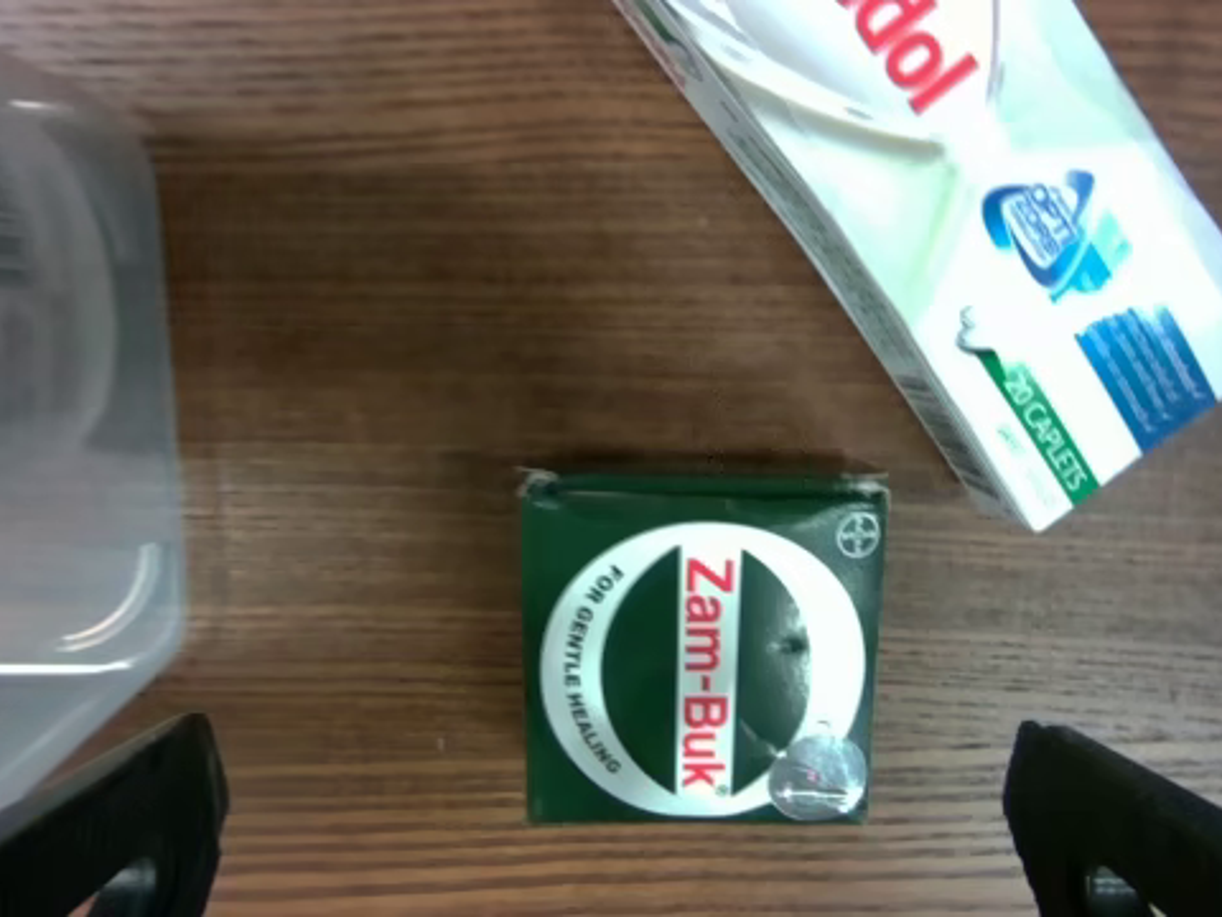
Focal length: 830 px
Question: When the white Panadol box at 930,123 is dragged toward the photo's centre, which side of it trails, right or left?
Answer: right

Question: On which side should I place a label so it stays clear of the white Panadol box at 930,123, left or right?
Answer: left

